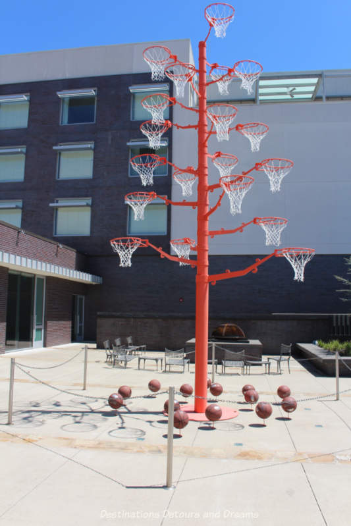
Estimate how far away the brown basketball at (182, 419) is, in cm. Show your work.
Opposite edges: (180, 409), (180, 429)
Actual span ≈ 37.2 cm
Apparent span = 429 − 409 = 20 px
Focal length ≈ 420 px
Distance = focal length × actual span ÷ apparent span = 420 × 37.2 ÷ 20 = 781.2 cm
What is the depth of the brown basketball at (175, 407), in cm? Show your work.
Opposite edges: (163, 407), (180, 407)
Actual span ≈ 35.7 cm
Apparent span = 180 − 163 = 17 px
Distance = focal length × actual span ÷ apparent span = 420 × 35.7 ÷ 17 = 882.0 cm
